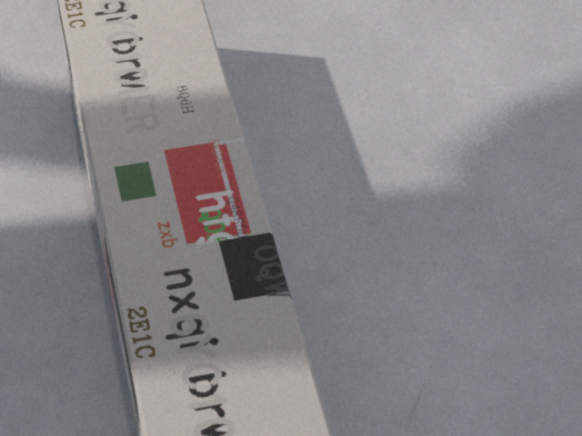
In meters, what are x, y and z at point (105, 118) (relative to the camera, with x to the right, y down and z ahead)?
(-0.055, -0.030, 0.437)

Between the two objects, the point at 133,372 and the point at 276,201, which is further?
the point at 276,201

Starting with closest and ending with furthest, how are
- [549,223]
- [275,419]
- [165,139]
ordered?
[275,419] → [165,139] → [549,223]

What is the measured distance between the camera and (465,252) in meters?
0.453

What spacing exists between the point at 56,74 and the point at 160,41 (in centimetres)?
5.9

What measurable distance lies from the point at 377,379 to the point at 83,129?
11.5 centimetres

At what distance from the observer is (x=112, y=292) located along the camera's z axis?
424 mm

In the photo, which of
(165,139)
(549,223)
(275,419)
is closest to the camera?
(275,419)

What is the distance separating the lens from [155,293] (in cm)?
39.3

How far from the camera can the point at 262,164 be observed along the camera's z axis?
476 millimetres

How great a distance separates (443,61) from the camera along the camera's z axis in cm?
51.0

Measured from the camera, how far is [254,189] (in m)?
0.419

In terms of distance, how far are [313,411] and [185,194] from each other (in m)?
0.081

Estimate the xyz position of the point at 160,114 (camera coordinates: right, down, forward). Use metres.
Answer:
(-0.039, -0.031, 0.438)

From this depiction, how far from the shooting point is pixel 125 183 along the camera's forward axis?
1.377 ft

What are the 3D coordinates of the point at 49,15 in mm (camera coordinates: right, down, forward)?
(-86, -72, 523)

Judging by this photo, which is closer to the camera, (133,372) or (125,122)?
(133,372)

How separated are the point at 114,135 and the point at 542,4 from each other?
0.594 feet

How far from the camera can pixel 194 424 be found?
0.366m

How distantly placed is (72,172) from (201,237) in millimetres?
83

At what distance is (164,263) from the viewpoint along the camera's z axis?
400 mm

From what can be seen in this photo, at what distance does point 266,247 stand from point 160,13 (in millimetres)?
104
